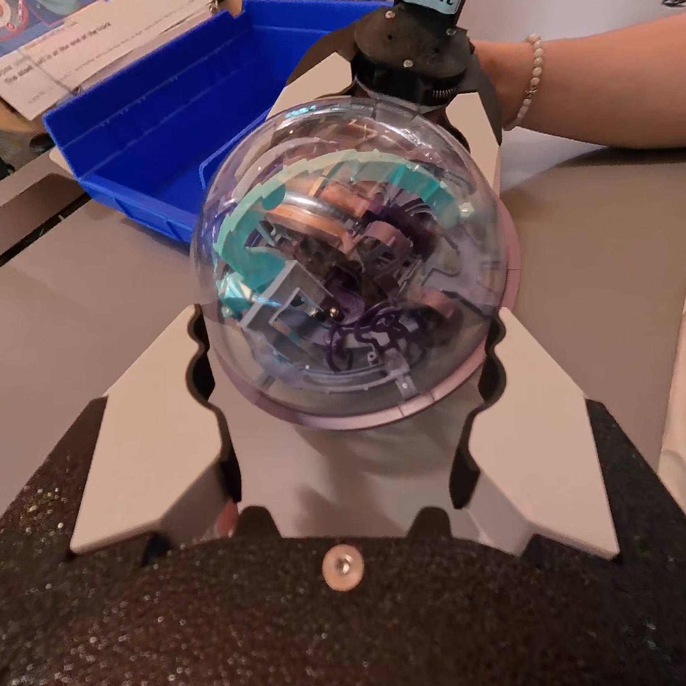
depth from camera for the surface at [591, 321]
23.6 cm

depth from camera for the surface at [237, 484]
8.0 cm

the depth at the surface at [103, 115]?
33.0 cm

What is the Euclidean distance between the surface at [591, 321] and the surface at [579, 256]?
6.2 cm

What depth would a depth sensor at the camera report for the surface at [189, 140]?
40.1 cm

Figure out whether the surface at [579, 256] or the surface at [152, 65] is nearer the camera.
The surface at [579, 256]

